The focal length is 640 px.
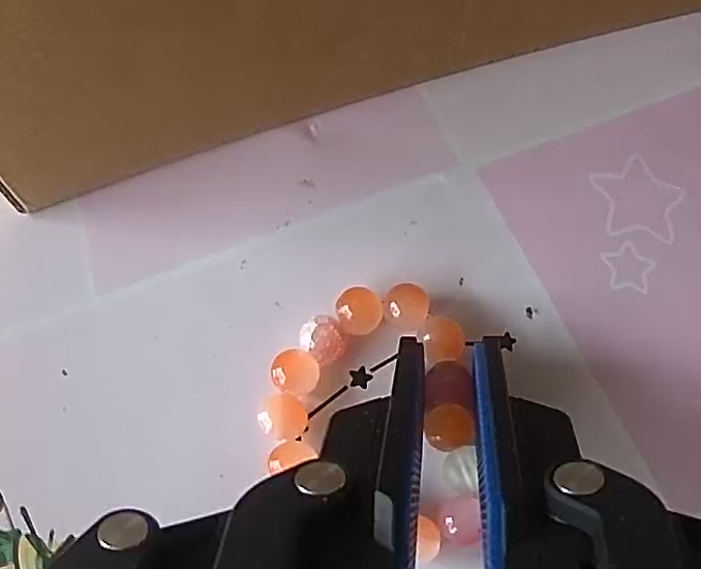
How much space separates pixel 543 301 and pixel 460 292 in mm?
18

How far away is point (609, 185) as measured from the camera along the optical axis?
146 mm

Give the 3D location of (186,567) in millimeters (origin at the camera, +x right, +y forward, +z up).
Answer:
(-22, 75, -37)

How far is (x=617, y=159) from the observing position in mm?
149

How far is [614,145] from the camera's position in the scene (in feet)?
0.494

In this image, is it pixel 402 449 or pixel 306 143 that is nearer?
pixel 402 449

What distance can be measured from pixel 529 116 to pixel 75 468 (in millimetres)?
139

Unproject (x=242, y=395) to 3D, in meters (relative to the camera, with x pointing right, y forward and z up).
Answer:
(-0.023, 0.131, -0.023)

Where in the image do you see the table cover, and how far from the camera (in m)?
(652, 217), 0.141 m

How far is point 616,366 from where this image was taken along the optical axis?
0.128 meters

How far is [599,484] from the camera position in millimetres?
74

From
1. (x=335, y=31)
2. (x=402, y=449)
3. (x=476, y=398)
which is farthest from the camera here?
(x=335, y=31)

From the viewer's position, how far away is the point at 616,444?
4.76 inches

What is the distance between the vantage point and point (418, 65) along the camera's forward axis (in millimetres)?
155

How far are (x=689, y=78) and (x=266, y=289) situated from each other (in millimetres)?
132

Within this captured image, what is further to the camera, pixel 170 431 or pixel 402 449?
pixel 170 431

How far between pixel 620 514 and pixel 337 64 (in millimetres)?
117

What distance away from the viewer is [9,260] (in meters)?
0.148
